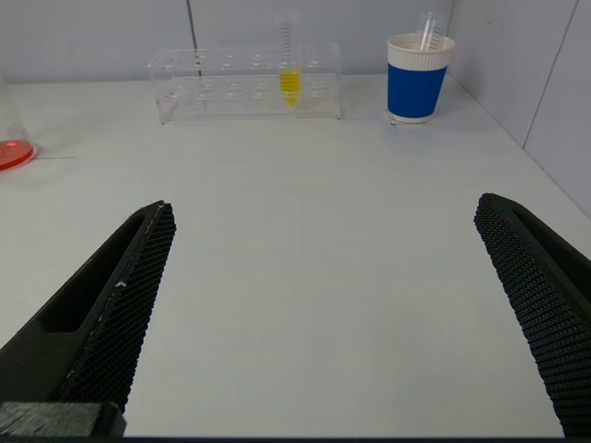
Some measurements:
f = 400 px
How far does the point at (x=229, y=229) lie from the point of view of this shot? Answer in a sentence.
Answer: The camera is separated from the point at (x=229, y=229) by 0.341 meters.
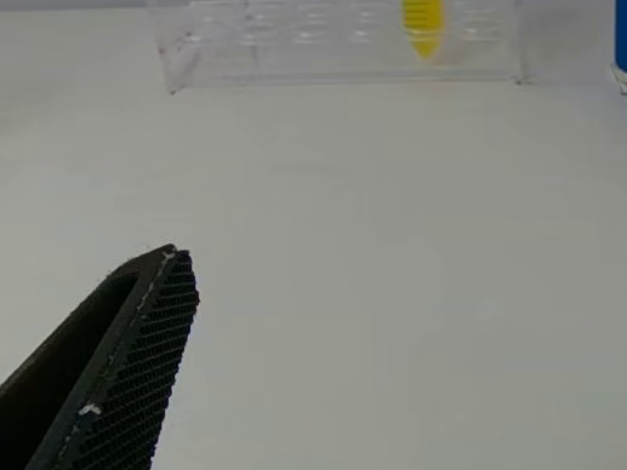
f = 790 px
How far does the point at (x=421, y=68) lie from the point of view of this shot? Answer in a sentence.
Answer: The camera is separated from the point at (x=421, y=68) by 0.533 meters.
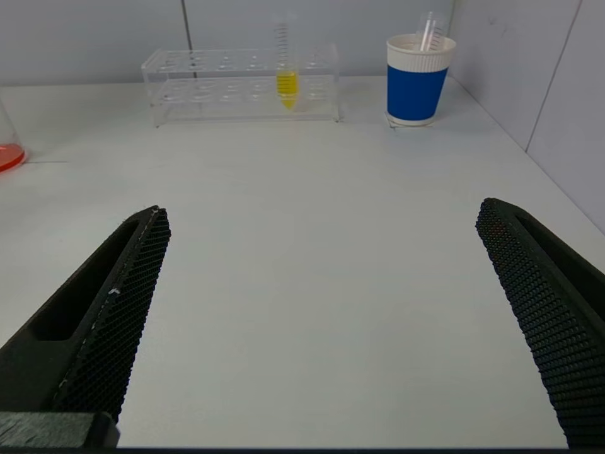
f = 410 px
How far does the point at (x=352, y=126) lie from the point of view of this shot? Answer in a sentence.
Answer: The camera is separated from the point at (x=352, y=126) by 0.506 meters.
